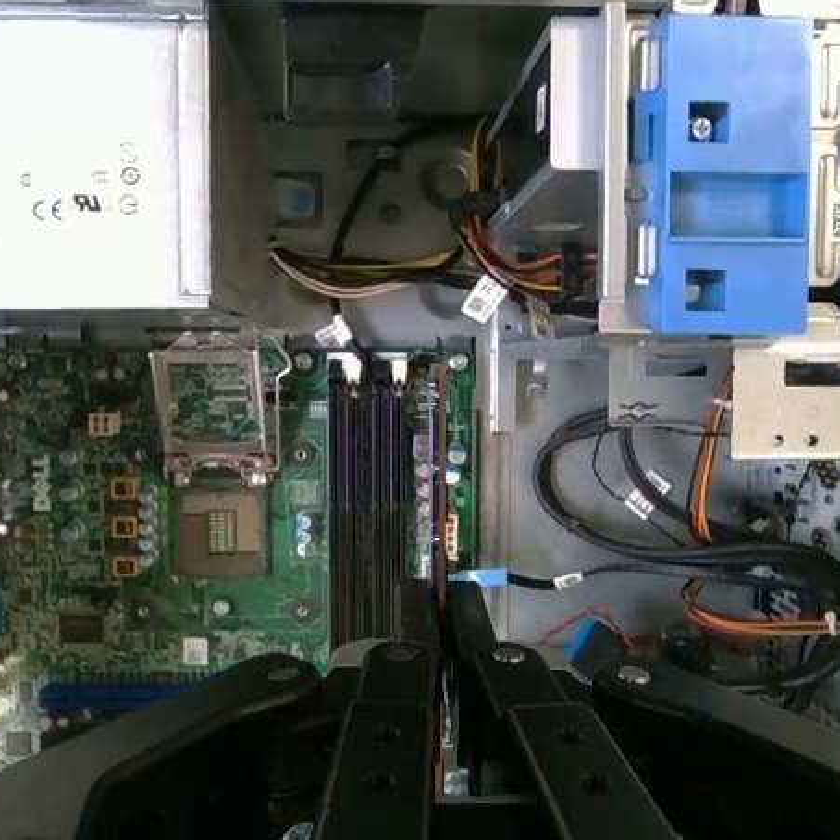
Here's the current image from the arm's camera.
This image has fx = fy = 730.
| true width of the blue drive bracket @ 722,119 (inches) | 2 |
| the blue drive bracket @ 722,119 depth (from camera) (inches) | 8 |
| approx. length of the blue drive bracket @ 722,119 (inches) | 3 |
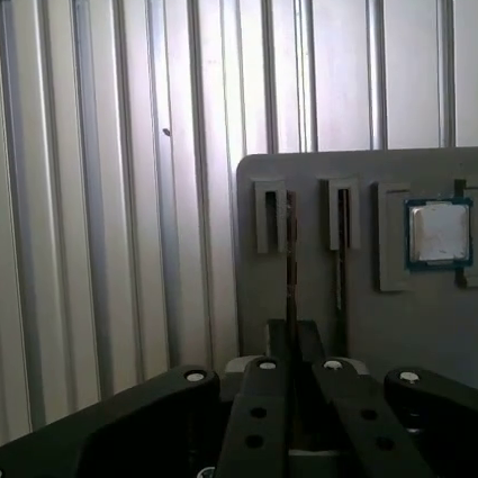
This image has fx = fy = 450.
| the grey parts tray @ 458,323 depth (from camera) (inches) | 10 |
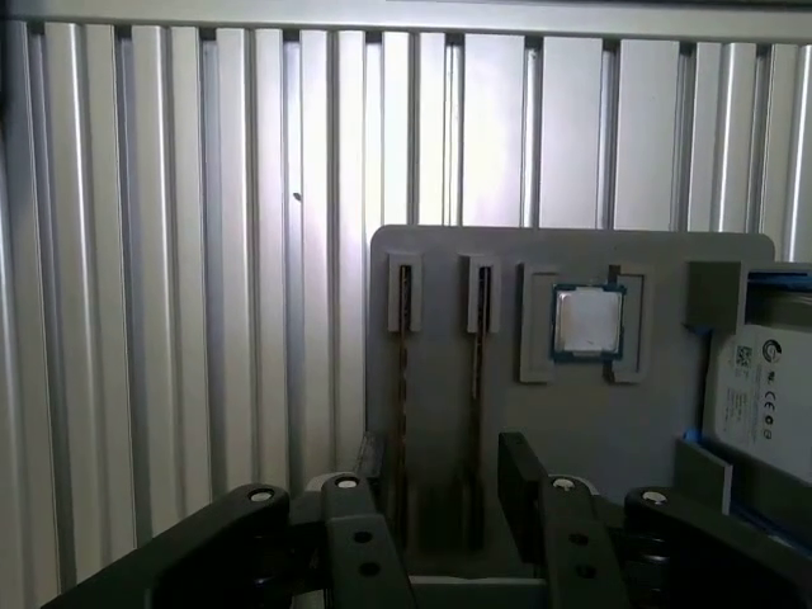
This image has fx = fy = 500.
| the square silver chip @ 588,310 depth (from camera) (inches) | 9 |
